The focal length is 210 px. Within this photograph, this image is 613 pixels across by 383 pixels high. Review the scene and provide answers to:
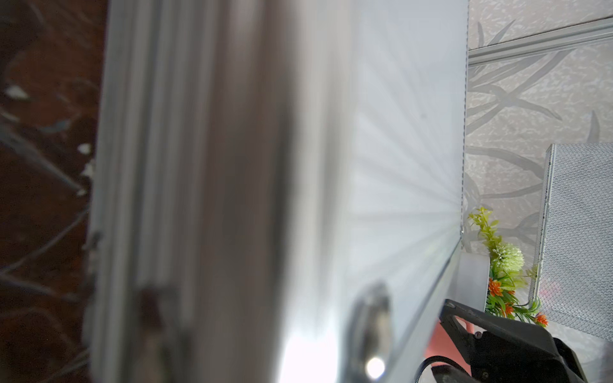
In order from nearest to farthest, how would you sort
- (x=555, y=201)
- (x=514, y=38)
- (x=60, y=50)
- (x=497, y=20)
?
1. (x=60, y=50)
2. (x=555, y=201)
3. (x=497, y=20)
4. (x=514, y=38)

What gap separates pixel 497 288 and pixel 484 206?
0.250 m

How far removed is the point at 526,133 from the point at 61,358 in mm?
834

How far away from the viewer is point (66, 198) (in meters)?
0.058

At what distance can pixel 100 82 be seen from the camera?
61 mm

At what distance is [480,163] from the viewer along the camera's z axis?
0.609 metres

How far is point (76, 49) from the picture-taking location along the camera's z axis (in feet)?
0.187

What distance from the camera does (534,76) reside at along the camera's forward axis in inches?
21.88

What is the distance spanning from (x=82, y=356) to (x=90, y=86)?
0.073 m

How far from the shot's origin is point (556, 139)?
525 millimetres

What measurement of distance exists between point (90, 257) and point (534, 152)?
32.14 inches

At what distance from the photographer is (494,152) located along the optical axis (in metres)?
0.594

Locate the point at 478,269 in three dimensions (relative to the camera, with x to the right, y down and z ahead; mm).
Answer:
(353, 151, 436)

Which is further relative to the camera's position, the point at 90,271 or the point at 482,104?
the point at 482,104

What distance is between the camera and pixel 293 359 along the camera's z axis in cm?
6.0

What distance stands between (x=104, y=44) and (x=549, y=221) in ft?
2.275

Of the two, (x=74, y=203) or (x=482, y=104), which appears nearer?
(x=74, y=203)

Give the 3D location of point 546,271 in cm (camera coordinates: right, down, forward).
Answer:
(50.3, 15.9, 44.7)

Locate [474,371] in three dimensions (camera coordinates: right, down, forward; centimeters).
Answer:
(14.8, 14.8, 18.6)

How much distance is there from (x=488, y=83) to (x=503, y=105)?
76mm

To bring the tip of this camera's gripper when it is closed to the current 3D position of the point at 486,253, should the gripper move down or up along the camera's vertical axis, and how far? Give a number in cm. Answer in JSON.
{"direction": "down", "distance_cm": 11.6}

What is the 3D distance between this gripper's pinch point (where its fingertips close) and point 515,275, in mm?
576

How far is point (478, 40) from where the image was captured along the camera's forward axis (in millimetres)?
580

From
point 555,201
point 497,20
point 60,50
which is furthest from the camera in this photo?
point 497,20

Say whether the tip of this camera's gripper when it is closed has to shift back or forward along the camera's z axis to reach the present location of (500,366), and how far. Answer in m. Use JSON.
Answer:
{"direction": "forward", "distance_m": 0.081}

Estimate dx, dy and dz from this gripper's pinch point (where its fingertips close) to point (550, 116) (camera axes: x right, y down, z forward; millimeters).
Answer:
(611, -222, 438)

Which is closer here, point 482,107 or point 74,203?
point 74,203
